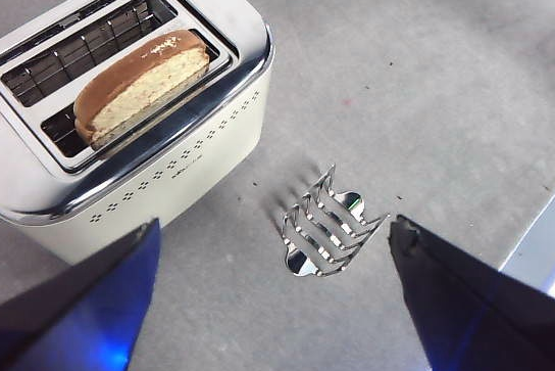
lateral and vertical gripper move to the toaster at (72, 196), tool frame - left by 0.138 meters, down by 0.076 meters
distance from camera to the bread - 0.309 meters
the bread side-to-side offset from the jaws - left by 0.090 meters
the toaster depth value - 0.316 meters
